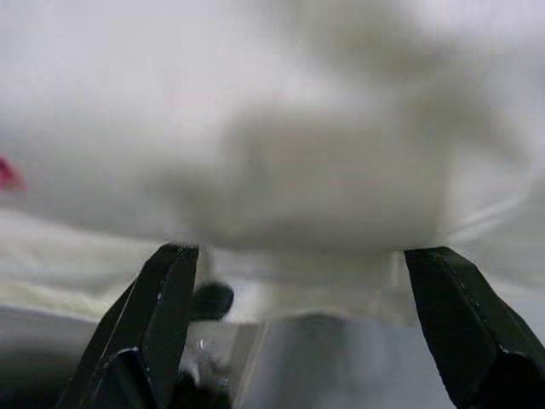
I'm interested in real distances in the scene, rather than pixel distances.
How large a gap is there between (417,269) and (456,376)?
28mm

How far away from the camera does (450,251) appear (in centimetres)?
9.1

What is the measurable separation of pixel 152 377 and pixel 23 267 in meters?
0.07

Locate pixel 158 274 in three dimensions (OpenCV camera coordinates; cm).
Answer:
(-2.7, 1.8, 8.0)

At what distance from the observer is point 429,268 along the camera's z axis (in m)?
0.09

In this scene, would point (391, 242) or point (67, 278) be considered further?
point (67, 278)

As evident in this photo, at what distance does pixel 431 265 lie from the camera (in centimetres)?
8.9

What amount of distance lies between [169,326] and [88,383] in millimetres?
23

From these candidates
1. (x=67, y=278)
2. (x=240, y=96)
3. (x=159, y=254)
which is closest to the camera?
(x=240, y=96)

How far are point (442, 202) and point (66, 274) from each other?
119 millimetres

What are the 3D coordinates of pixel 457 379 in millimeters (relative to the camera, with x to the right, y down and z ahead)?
(40, 40, 76)

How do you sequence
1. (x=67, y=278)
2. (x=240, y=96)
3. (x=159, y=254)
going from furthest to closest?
(x=67, y=278) > (x=159, y=254) > (x=240, y=96)

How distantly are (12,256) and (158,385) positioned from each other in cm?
6.5

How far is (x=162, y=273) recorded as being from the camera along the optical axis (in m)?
0.08

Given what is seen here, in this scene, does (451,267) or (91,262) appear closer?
(451,267)

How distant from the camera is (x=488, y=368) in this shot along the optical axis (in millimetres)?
68

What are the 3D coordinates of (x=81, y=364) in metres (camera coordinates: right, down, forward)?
(-0.036, 0.031, 0.063)

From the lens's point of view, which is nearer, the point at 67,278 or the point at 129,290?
the point at 129,290

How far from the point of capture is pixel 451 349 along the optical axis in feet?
0.26

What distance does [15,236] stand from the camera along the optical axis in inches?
3.88

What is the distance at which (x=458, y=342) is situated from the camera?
78mm

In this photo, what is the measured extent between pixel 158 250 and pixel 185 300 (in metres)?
0.02

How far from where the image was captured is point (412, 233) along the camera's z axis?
0.285ft
